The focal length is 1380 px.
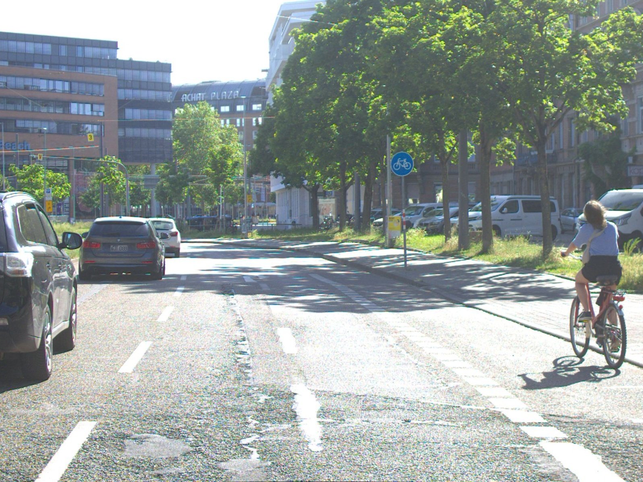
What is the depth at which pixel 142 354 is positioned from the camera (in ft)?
48.0

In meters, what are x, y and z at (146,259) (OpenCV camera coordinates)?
(-3.68, 0.38, 29.01)

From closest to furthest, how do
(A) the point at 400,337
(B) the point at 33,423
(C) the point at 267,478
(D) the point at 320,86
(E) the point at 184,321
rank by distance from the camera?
(C) the point at 267,478, (B) the point at 33,423, (A) the point at 400,337, (E) the point at 184,321, (D) the point at 320,86

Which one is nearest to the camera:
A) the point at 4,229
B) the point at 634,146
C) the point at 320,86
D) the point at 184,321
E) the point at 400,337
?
the point at 4,229

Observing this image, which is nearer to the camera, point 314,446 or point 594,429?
point 314,446

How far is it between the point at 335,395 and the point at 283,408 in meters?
0.93

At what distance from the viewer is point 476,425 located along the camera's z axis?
10115 mm

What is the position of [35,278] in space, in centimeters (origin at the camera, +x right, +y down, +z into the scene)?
(-229, 30, 1098)

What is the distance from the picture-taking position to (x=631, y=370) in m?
13.4

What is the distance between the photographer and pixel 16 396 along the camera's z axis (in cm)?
1140

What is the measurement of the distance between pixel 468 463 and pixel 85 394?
402 centimetres

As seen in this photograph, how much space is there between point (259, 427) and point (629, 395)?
366 cm

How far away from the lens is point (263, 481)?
8.14 meters

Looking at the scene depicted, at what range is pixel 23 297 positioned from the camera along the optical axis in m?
10.9

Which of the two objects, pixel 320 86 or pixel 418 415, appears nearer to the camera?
pixel 418 415

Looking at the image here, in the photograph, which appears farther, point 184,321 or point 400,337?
point 184,321

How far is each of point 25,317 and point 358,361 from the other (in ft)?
14.0

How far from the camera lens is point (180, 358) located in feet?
46.7

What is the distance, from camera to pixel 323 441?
368 inches

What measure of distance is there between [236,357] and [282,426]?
451cm

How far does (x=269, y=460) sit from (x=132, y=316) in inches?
431

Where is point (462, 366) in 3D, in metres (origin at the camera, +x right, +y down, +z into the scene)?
(1.41, 1.25, 13.83)

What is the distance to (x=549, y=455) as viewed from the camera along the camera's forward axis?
29.5 feet
